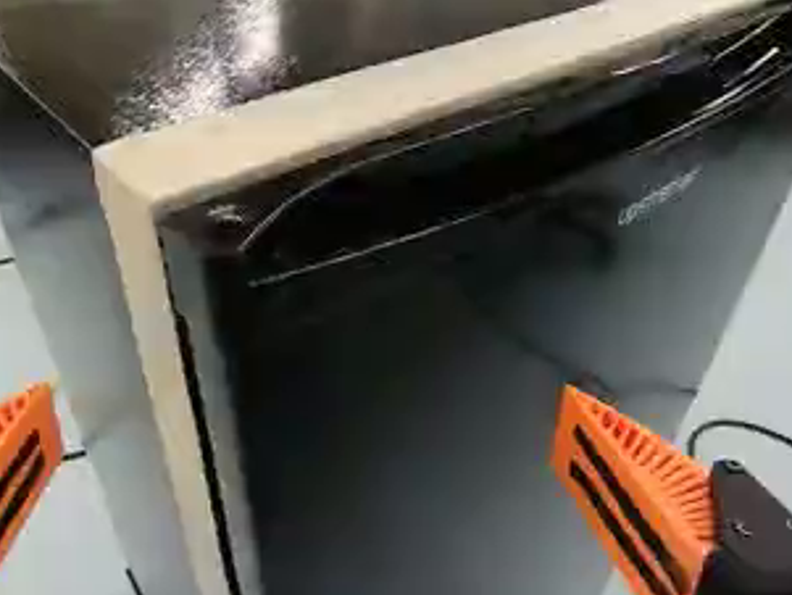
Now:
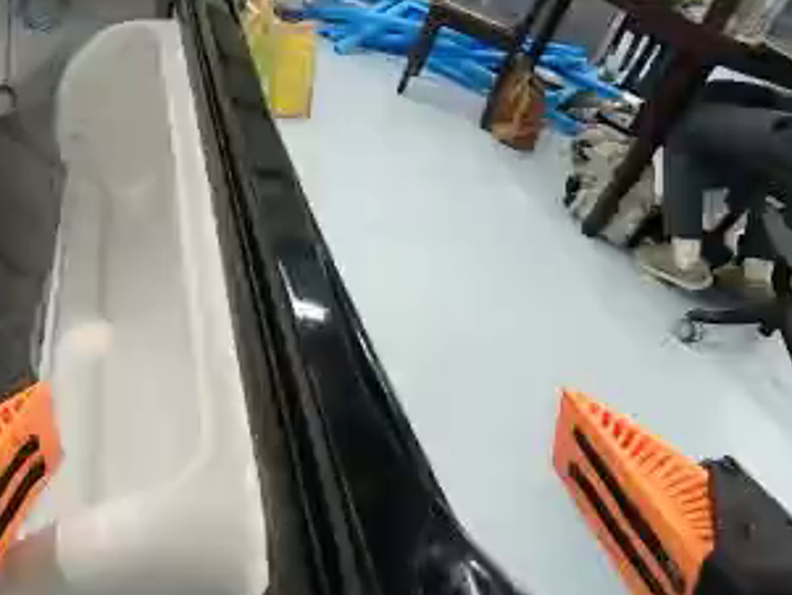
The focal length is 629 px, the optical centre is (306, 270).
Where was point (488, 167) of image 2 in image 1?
out of view
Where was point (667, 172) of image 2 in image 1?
out of view
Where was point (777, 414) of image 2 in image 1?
out of view
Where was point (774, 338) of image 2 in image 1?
out of view
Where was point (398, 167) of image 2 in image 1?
hidden
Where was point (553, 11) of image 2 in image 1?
out of view
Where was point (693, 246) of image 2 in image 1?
out of view
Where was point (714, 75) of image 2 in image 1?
out of view
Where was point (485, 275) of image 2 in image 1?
out of view
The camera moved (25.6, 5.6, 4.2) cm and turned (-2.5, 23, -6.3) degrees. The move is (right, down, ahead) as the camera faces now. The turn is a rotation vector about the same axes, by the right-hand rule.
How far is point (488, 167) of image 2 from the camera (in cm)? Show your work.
Same point in image 1: out of view, so can't triangulate
Depth ~ 262.1 cm
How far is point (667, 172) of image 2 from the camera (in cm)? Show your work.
Same point in image 1: out of view, so can't triangulate
Depth ~ 214.0 cm
